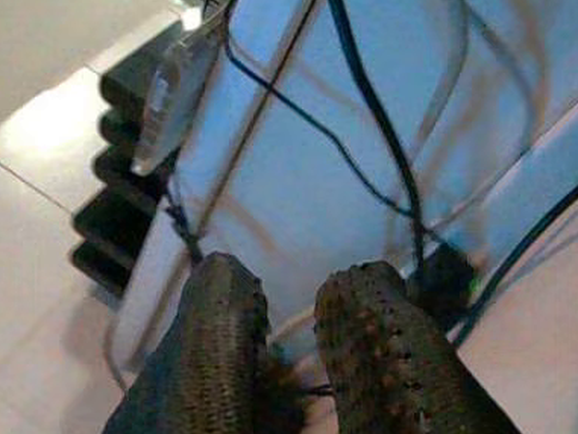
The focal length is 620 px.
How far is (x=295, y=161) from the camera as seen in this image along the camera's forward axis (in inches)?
18.19

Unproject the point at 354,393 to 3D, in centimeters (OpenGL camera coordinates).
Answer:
(0.8, -2.3, -7.7)

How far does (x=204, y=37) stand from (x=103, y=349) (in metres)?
0.560

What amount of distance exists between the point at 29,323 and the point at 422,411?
829 mm

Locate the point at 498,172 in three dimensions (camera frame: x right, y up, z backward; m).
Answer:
(0.133, 0.028, -0.395)

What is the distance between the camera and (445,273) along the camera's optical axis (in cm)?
41.4

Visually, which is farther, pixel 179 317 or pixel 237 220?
pixel 237 220

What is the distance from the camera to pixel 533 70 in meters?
0.348

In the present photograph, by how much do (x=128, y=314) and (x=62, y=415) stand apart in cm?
16.6

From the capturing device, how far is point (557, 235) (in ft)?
1.178

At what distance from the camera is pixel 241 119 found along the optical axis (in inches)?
17.47

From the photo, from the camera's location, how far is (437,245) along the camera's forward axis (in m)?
0.437

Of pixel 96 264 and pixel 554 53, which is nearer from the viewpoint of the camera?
pixel 554 53

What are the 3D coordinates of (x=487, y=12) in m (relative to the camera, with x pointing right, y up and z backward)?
(0.107, 0.110, -0.335)

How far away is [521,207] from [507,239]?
25mm

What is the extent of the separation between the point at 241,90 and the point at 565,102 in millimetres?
202

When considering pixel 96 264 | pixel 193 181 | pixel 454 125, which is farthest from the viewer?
pixel 96 264

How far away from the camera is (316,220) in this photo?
1.605 ft

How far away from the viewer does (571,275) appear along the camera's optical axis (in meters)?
0.318

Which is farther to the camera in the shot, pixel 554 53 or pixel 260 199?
pixel 260 199

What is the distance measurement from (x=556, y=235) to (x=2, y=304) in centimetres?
70.9

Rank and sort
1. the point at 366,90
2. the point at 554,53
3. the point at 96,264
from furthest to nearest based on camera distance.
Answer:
the point at 96,264, the point at 554,53, the point at 366,90

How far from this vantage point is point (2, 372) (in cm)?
75.7
